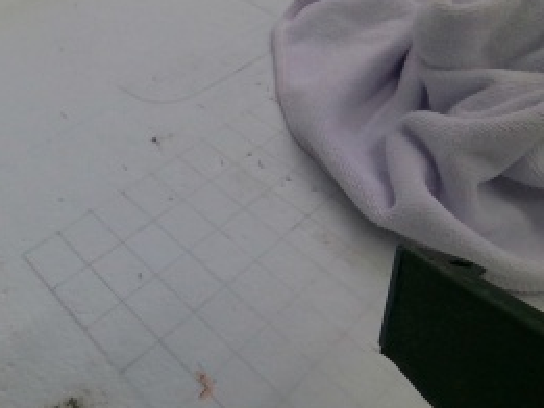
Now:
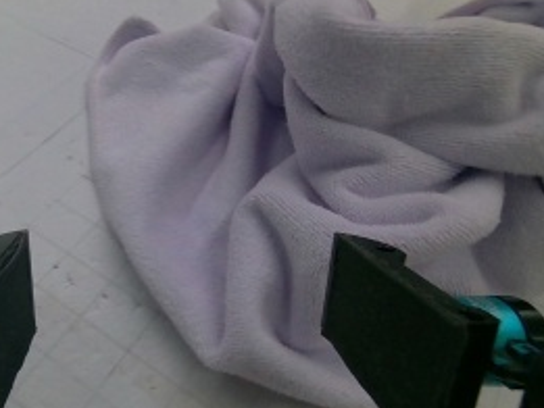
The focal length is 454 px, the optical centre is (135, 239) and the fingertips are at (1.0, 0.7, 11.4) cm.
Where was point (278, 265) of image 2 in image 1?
[427, 161]
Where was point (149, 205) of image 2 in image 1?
[330, 118]
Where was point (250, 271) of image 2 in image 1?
[407, 165]
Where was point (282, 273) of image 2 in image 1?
[431, 166]
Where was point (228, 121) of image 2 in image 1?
[399, 68]
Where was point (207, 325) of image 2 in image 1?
[379, 196]
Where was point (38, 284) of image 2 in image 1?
[237, 163]
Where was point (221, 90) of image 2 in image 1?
[398, 43]
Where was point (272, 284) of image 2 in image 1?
[425, 172]
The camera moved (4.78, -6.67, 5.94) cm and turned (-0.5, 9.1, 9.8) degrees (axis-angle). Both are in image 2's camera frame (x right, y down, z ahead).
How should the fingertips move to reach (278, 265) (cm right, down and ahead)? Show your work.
In image 1: (427, 161)
Lens distortion: small
Without the rotation = (427, 161) rotated by (0.5, -9.1, -9.8) degrees = (319, 124)
Parallax in y = 124 - 265 = -141 px
Pixels from centre = 124 - 239 = -115 px
Depth = (focal length · move down - pixels from centre · move ahead) / parallax = (454 · (-6.67) - (-115) · 5.94) / (-141) = (-3028.18 - (-683.1)) / (-141) = -2345.08 / (-141) = 16.6 cm
Right of the camera = (x - centre x) · depth / focal length = (278 - 135) · 16.6 / 454 = 5.2 cm
Down from the camera = (y - centre y) · depth / focal length = (265 - 239) · 16.6 / 454 = 1.0 cm
From the fingertips = (right, down, depth) - fingertips = (5.2, 1.0, 16.6) - (1.0, 0.7, 11.4) = (4.2, 0.3, 5.2) cm
Between the fingers? no
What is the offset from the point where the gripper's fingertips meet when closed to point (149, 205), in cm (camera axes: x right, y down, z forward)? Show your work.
In image 1: (330, 118)
Lens distortion: small
Without the rotation = (330, 118) rotated by (0.5, -9.1, -9.8) degrees = (228, 96)
Parallax in y = 96 - 205 = -109 px
Pixels from centre = 96 - 239 = -143 px
Depth = (focal length · move down - pixels from centre · move ahead) / parallax = (454 · (-6.67) - (-143) · 5.94) / (-109) = (-3028.18 - (-849.42)) / (-109) = -2178.76 / (-109) = 20.0 cm
Right of the camera = (x - centre x) · depth / focal length = (149 - 135) · 20.0 / 454 = 0.6 cm
Down from the camera = (y - centre y) · depth / focal length = (205 - 239) · 20.0 / 454 = -1.5 cm
From the fingertips = (right, down, depth) - fingertips = (0.6, -1.5, 20.0) - (1.0, 0.7, 11.4) = (-0.4, -2.2, 8.6) cm
Between the fingers? no
